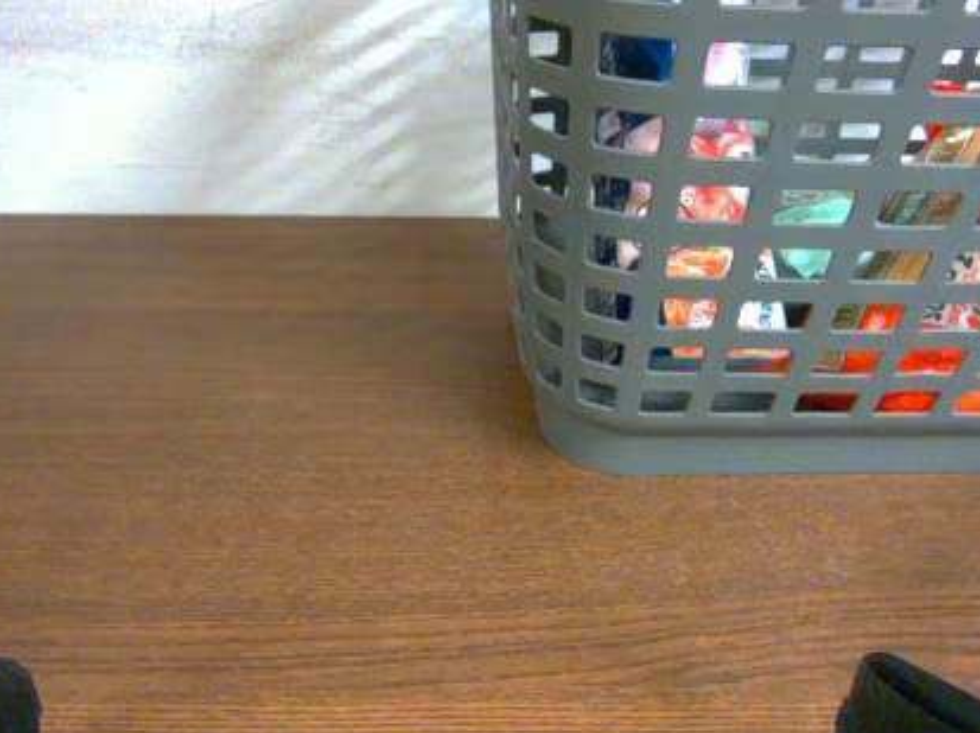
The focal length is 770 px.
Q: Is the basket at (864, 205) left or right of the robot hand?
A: right
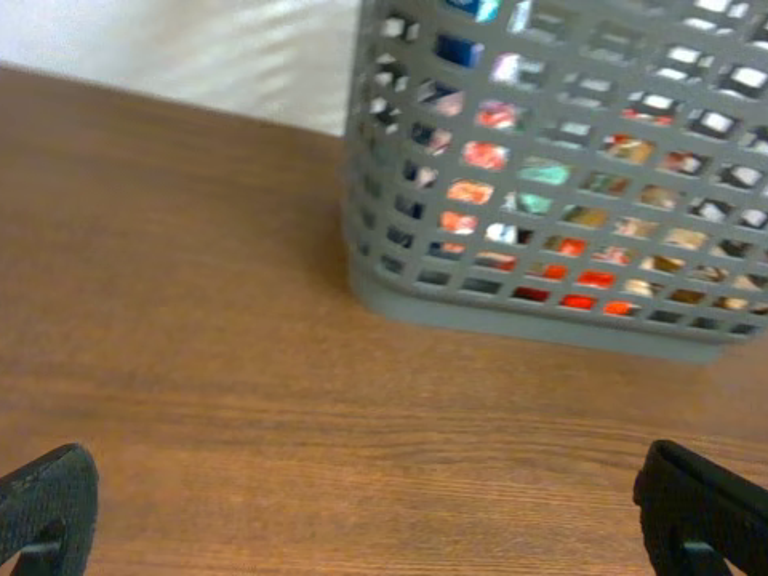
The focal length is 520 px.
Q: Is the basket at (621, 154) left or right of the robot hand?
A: right
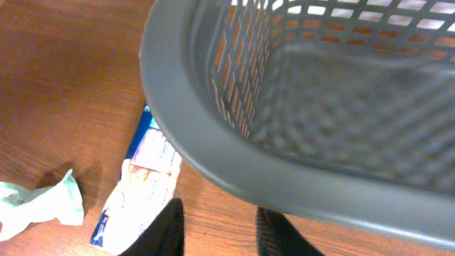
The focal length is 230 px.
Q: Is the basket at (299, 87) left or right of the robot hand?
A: right
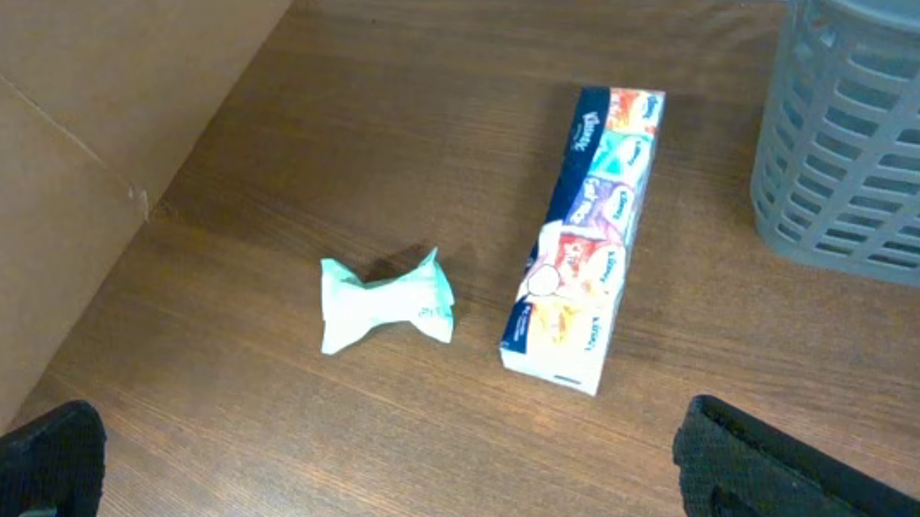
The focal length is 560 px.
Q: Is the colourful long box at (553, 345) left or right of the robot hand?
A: right
